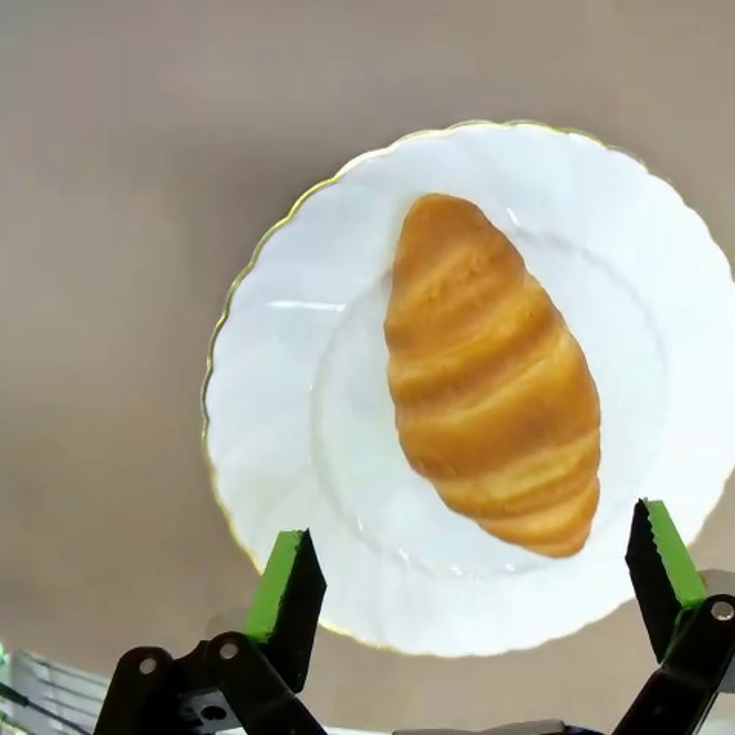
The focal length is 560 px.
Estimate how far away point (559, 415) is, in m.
0.170
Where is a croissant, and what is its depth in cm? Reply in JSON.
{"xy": [490, 389], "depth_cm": 16.8}
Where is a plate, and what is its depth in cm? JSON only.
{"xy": [265, 383], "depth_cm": 19.0}
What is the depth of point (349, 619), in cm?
22.5
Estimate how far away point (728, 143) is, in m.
0.198
